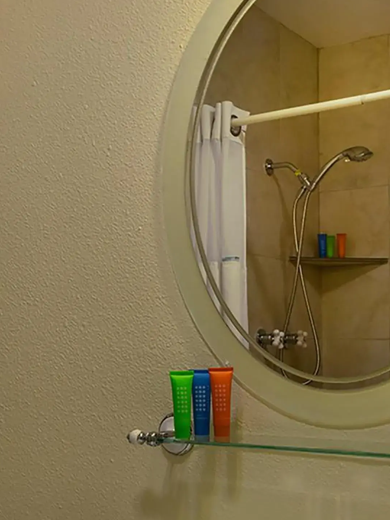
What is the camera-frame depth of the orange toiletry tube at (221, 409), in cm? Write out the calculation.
Edges: (221, 366), (221, 442)
Physical span across the view: about 10.5 cm
Span in the image = 442 - 366 = 76 px
Focal length: about 830 px
Distance = focal length * physical span / span in the image = 830 * 10.5 / 76 = 114.7 cm
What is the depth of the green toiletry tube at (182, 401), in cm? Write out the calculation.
Edges: (181, 370), (181, 440)
Physical span across the view: about 9.9 cm
Span in the image = 440 - 370 = 70 px
Distance = focal length * physical span / span in the image = 830 * 9.9 / 70 = 117.4 cm
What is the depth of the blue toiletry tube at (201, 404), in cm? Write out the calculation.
Edges: (201, 369), (201, 440)
Physical span across the view: about 9.9 cm
Span in the image = 440 - 369 = 71 px
Distance = focal length * physical span / span in the image = 830 * 9.9 / 71 = 115.7 cm
